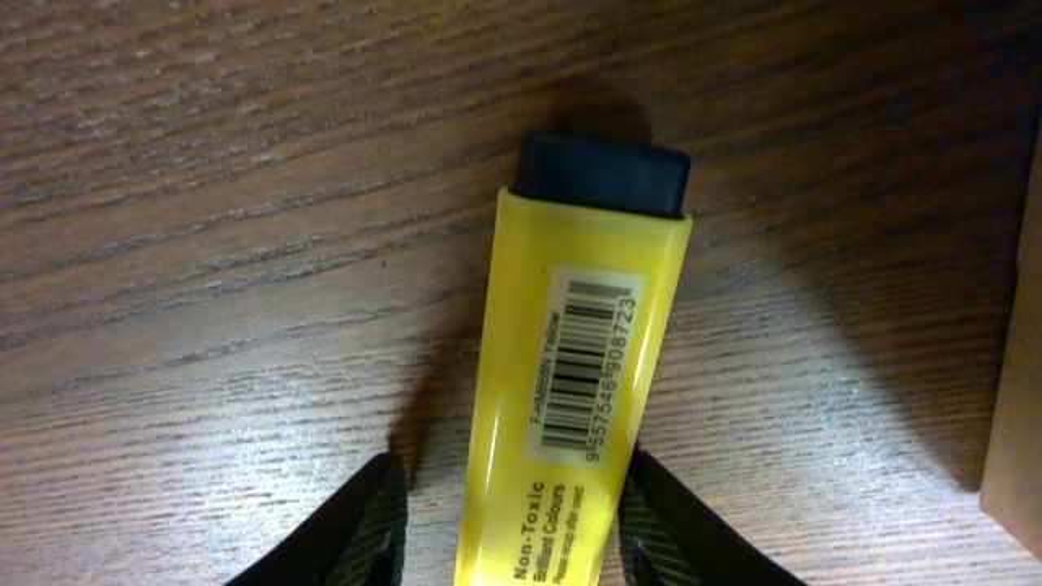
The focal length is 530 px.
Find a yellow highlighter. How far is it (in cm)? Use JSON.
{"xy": [591, 222], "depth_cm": 6.8}
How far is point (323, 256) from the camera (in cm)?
8.5
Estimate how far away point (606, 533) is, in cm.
8.5
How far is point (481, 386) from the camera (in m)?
0.079
